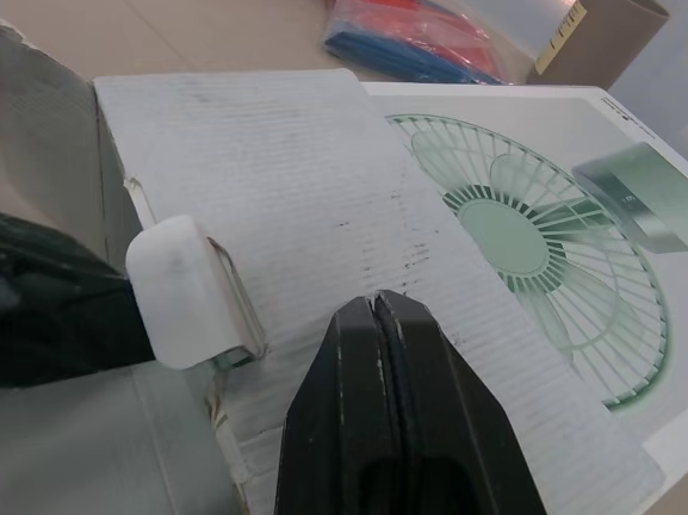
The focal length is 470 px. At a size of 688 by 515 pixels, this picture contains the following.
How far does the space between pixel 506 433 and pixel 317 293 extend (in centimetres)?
5.1

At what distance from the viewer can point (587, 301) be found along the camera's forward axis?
12.9cm

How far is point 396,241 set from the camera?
0.397ft

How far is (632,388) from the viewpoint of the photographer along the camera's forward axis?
0.374ft

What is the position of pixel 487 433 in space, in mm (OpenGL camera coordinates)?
(19, -24, -63)

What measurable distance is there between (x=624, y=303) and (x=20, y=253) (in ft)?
0.476

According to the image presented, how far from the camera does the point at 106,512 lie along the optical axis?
13.2 cm

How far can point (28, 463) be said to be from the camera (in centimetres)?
13.3

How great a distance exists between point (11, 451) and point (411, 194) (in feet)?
0.458

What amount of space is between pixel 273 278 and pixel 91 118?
71 mm

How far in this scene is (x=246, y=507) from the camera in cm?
7.9

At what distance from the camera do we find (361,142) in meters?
0.142

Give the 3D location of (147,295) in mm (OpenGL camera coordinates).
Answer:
(-36, -7, -84)

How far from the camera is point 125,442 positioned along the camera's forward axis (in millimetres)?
145

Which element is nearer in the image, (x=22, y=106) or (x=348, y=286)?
(x=348, y=286)

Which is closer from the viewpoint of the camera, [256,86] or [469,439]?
[469,439]

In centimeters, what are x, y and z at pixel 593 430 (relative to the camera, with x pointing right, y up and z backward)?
(5.4, -3.8, -10.1)

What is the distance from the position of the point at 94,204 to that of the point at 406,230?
0.096 meters

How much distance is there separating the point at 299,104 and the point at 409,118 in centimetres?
3.9

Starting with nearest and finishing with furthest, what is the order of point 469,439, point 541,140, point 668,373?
point 469,439, point 668,373, point 541,140

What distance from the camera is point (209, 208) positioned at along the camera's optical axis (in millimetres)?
109

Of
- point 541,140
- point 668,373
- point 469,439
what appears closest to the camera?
point 469,439
